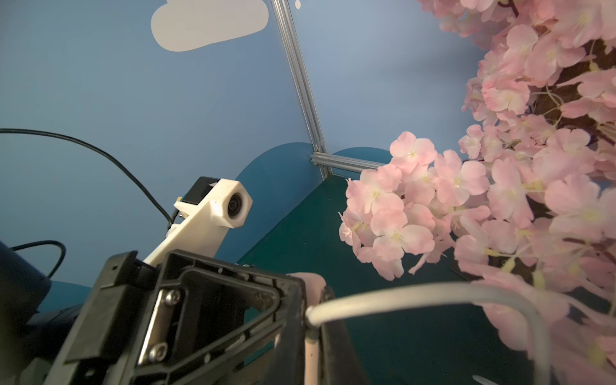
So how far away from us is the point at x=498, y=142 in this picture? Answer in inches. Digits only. 9.9
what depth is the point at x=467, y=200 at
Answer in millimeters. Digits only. 170
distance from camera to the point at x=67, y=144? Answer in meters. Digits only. 0.410
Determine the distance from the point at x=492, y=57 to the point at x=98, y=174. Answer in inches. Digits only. 27.0
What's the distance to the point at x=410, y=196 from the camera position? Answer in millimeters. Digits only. 176
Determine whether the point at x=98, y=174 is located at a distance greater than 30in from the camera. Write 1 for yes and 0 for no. 0
